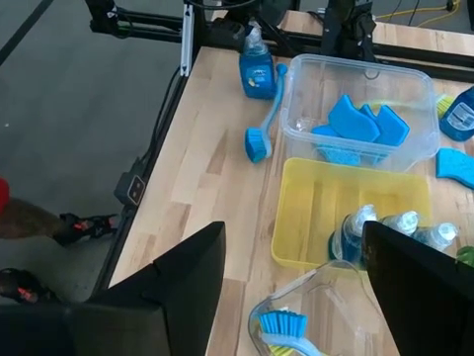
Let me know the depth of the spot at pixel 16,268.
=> around 1.43 m
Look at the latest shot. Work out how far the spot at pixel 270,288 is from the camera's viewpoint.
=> around 0.52 m
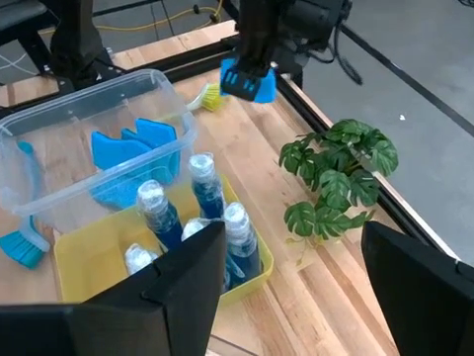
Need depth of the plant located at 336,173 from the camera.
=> around 0.44 m
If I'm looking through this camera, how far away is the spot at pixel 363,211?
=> around 0.46 m
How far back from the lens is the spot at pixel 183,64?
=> around 0.79 m
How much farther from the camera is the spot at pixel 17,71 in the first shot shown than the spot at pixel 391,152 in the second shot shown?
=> 1.58 m
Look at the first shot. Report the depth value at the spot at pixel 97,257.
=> around 1.43 m
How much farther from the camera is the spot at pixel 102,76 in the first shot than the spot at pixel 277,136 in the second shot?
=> 1.33 m
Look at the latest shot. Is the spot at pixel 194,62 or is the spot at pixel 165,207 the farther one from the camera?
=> the spot at pixel 194,62
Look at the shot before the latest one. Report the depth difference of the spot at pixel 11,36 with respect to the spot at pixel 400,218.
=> around 1.78 m
